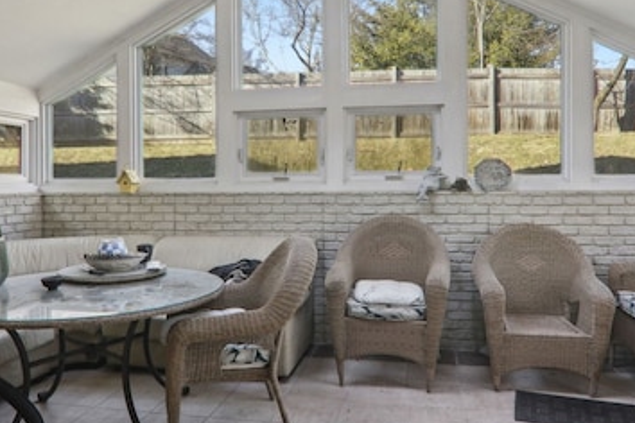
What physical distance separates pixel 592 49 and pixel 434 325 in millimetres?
2447

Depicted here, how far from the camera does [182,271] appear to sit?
2945mm

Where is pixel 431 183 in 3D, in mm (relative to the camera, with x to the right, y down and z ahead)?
(852, -213, 3890)

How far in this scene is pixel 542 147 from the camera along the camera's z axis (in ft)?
13.1

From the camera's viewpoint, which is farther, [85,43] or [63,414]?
[85,43]

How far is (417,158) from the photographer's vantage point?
416cm

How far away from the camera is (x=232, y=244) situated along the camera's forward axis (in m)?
4.04

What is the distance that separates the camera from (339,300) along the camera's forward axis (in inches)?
128

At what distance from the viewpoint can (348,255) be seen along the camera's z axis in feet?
12.2

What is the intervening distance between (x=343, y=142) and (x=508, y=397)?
7.18 feet

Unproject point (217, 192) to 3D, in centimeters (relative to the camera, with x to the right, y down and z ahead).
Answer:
(-82, -16, 437)

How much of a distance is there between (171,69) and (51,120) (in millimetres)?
1256

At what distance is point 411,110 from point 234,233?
1.76m

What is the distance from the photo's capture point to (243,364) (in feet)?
8.39

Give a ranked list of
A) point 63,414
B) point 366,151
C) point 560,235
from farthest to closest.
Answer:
point 366,151 → point 560,235 → point 63,414

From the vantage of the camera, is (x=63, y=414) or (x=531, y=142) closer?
(x=63, y=414)

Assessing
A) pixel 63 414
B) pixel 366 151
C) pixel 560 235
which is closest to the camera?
pixel 63 414

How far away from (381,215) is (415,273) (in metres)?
0.49

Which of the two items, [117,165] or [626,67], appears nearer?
[626,67]

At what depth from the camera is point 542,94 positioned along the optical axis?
3977 millimetres

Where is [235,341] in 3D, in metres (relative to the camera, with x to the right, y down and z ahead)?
(-0.38, 0.60, 2.47)

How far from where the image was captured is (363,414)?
114 inches

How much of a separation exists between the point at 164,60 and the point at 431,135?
2399mm
